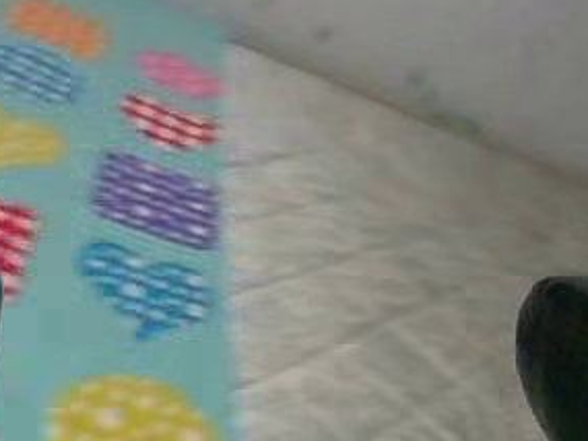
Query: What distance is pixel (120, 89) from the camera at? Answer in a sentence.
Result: In camera coordinates, pixel (120, 89) has a depth of 39.2 in.
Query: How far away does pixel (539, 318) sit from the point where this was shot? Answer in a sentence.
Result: The distance between the lens and pixel (539, 318) is 4.0 in.
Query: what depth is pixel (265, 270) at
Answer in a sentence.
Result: The distance between the camera and pixel (265, 270) comes out to 32.5 in.
